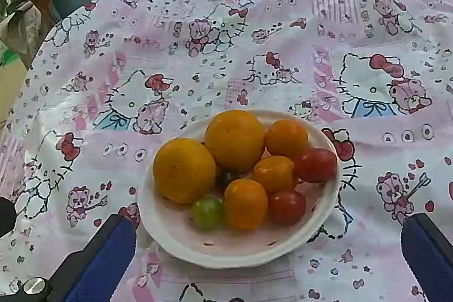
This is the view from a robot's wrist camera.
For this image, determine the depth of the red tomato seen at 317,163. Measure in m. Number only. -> 0.284
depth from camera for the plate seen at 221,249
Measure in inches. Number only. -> 10.5
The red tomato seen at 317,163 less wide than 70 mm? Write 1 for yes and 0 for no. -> 1
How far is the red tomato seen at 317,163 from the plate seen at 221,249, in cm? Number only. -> 11.3
